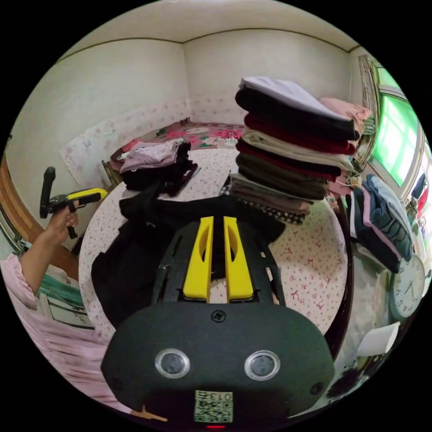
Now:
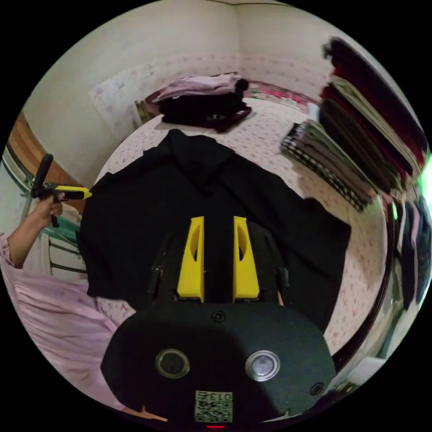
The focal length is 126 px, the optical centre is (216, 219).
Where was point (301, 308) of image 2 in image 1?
hidden
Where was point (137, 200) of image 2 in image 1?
[121, 264]
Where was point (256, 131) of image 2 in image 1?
[200, 187]
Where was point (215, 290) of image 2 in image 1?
hidden
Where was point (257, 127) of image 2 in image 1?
[201, 182]
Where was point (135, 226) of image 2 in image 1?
[123, 283]
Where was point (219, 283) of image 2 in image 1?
hidden
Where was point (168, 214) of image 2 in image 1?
[144, 272]
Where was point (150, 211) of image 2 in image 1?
[131, 271]
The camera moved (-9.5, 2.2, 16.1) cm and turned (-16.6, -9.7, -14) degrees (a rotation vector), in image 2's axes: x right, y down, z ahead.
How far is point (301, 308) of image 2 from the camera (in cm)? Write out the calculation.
In image 1: hidden, so can't triangulate
Depth ~ 22.7 cm
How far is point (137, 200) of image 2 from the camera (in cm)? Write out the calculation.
In image 1: (121, 264)
Lens distortion: too large to triangulate
Depth ~ 37.6 cm
